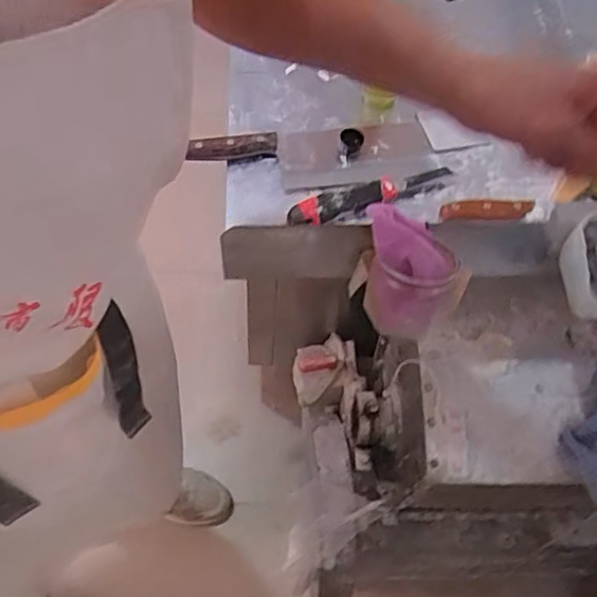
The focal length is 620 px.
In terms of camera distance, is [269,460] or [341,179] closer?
[341,179]

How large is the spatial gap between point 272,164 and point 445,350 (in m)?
0.328

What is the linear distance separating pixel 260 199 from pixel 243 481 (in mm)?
825

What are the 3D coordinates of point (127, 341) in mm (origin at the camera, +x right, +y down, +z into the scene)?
(-142, 36, 518)

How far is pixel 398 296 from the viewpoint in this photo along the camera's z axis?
0.628 meters

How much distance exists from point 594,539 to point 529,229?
725mm

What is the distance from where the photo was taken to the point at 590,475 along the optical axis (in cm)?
75.2

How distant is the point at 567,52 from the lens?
0.911m

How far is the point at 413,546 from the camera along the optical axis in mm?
1142

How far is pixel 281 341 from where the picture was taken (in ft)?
4.151

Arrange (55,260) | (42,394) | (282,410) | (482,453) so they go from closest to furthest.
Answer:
(55,260) → (42,394) → (482,453) → (282,410)

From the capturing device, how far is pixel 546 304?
858 millimetres

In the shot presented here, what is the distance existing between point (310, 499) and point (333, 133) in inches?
23.59

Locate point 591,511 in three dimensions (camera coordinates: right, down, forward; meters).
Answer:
(0.473, 0.345, 1.006)

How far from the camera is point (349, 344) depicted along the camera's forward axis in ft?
3.772

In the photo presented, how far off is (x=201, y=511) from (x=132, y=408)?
0.799m

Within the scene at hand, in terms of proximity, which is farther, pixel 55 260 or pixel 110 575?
pixel 110 575

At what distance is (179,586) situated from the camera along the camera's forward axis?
1.350m

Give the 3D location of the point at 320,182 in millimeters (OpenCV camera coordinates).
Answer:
(27, -146, 785)

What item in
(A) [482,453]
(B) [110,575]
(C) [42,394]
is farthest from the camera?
(B) [110,575]

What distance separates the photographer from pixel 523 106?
42.5 cm

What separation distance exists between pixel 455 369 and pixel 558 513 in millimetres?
409

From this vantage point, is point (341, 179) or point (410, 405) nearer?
point (341, 179)
